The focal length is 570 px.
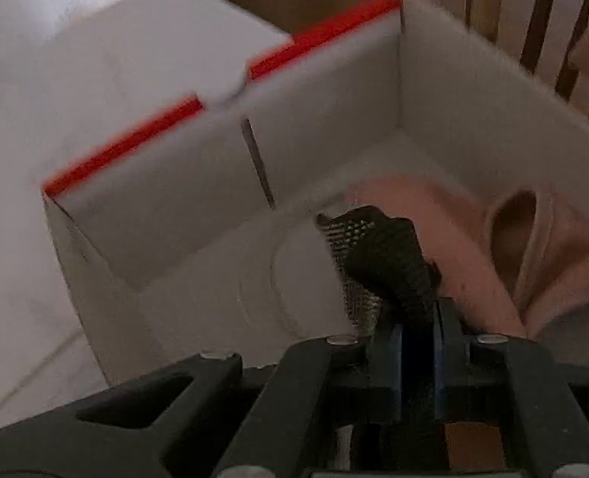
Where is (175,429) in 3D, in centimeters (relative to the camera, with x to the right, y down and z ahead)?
(-1.7, 2.6, 7.5)

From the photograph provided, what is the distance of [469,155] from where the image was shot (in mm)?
301

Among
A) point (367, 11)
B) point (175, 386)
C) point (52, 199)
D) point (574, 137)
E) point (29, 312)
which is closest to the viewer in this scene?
point (175, 386)

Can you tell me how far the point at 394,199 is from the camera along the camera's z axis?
0.914 feet

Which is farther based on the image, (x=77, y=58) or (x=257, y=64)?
(x=77, y=58)

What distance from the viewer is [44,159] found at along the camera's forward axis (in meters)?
0.405

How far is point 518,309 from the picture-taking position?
0.239m

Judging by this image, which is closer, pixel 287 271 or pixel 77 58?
pixel 287 271

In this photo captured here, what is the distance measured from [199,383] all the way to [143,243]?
0.722 feet

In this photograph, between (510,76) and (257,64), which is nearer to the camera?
(510,76)

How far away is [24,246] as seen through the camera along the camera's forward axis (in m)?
0.368

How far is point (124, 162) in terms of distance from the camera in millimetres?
254

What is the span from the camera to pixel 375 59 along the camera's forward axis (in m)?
0.300

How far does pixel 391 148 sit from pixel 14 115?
318 mm

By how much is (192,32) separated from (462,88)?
0.872 ft

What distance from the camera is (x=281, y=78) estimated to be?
272 mm

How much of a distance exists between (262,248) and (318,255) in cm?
3.3

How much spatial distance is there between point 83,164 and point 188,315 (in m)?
0.107

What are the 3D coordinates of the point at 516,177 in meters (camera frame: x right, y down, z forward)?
(0.111, -0.031, 0.273)

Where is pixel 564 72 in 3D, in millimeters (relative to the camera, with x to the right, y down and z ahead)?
(315, -195, 599)

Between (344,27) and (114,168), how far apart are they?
0.430 ft

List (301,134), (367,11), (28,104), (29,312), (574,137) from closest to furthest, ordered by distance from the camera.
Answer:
(574,137)
(367,11)
(301,134)
(29,312)
(28,104)

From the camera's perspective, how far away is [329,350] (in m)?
0.103
